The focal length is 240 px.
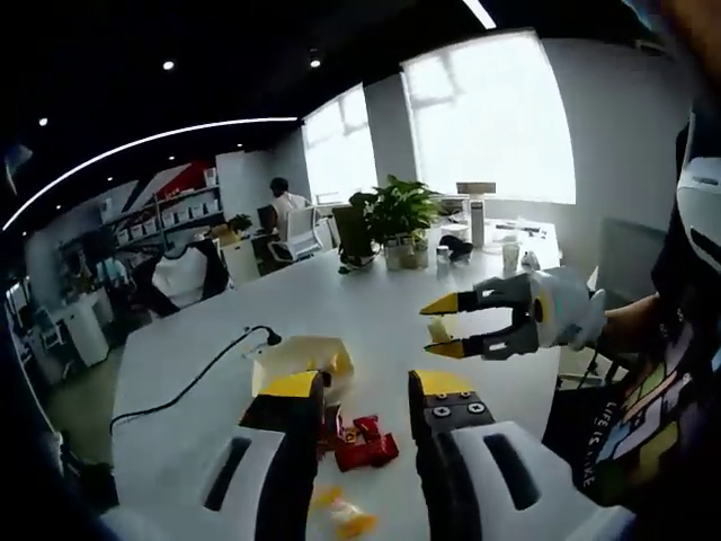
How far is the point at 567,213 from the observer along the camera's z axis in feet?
4.94

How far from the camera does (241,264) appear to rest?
2.53m

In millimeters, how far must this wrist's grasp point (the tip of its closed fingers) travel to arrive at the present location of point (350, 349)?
389

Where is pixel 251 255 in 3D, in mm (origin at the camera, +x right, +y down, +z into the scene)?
(-1384, -149, 2608)

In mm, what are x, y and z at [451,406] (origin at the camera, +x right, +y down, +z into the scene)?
(32, 53, 75)

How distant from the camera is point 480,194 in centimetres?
161.7

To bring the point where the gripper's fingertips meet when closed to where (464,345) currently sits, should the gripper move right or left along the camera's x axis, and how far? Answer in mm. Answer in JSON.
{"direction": "right", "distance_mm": 108}

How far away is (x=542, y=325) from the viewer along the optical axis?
0.17 meters

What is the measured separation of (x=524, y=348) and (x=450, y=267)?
69.1 centimetres

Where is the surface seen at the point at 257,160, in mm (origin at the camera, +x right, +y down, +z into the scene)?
(-2419, -2361, 4448)

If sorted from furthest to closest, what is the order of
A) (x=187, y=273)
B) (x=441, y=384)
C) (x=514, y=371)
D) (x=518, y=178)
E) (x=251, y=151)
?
(x=251, y=151) → (x=518, y=178) → (x=187, y=273) → (x=514, y=371) → (x=441, y=384)

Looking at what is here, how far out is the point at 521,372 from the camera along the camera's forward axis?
0.33 m

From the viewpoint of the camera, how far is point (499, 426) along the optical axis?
56 mm

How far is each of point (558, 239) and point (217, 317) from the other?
248.2cm

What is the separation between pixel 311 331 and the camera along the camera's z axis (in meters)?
0.58

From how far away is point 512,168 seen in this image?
70.92 inches

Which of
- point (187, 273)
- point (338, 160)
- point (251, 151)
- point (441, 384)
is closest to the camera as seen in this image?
point (441, 384)

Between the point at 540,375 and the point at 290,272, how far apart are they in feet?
3.43

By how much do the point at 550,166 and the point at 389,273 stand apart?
195.5 cm

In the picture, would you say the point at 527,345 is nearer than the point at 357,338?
Yes

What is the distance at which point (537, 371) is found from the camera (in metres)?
0.32

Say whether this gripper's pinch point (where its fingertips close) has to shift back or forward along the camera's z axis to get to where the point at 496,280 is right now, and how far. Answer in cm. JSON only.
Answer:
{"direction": "forward", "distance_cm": 10.9}

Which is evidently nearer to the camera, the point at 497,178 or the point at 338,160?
the point at 497,178

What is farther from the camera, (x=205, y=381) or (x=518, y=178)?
(x=518, y=178)

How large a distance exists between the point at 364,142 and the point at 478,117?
1.60 metres

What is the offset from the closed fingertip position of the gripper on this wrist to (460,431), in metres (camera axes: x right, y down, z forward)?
(0.033, 0.003, -0.065)

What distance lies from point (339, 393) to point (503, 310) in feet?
1.45
